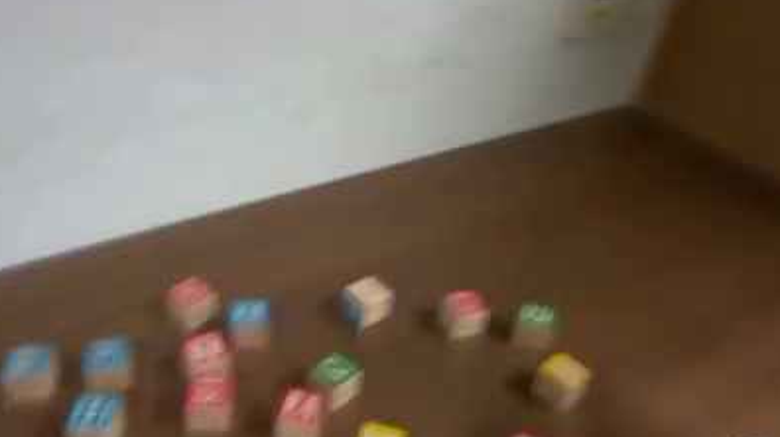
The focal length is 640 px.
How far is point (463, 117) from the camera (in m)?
0.865
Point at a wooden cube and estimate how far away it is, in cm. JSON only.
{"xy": [367, 296], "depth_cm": 58.5}
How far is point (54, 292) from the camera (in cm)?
58.7
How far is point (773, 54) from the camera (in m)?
0.897
